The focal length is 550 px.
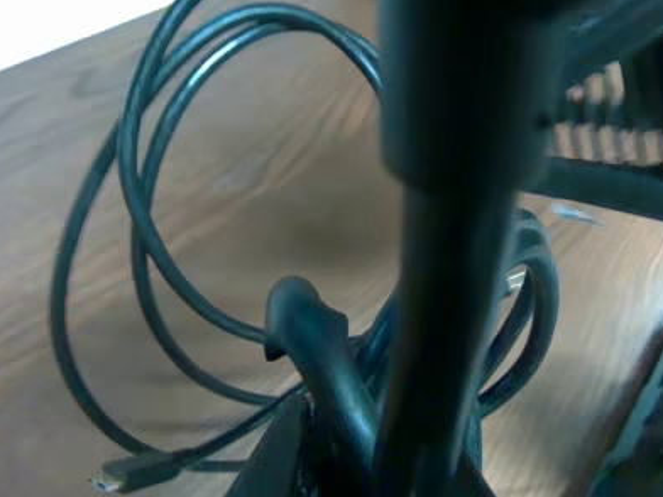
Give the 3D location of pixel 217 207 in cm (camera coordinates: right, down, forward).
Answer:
(-11.3, -4.2, 55.5)

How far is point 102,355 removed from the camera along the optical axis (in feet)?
1.48

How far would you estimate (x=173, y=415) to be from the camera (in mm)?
427

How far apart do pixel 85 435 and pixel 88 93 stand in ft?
1.31

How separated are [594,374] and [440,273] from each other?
19.29 inches

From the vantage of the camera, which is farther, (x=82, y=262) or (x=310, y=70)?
(x=310, y=70)

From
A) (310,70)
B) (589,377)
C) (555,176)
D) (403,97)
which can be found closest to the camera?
(403,97)

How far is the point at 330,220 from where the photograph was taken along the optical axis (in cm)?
55.8

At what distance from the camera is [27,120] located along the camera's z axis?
60.4cm

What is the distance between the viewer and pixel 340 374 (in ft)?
0.30

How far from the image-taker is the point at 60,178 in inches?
22.00

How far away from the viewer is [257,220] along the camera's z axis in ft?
1.80

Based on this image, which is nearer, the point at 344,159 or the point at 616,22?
the point at 616,22

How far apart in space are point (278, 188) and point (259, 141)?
2.94 inches

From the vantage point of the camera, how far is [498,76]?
0.05 meters

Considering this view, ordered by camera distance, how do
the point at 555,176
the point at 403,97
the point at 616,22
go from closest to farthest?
1. the point at 403,97
2. the point at 616,22
3. the point at 555,176

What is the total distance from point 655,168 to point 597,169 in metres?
0.01

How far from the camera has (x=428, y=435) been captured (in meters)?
0.07

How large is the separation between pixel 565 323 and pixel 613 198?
0.41 meters

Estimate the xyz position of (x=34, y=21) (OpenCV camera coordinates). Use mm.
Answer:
(-344, -265, 648)

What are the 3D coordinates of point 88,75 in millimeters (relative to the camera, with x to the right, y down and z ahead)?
(-286, -205, 659)

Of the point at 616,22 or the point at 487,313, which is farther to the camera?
the point at 616,22

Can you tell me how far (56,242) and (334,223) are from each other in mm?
257
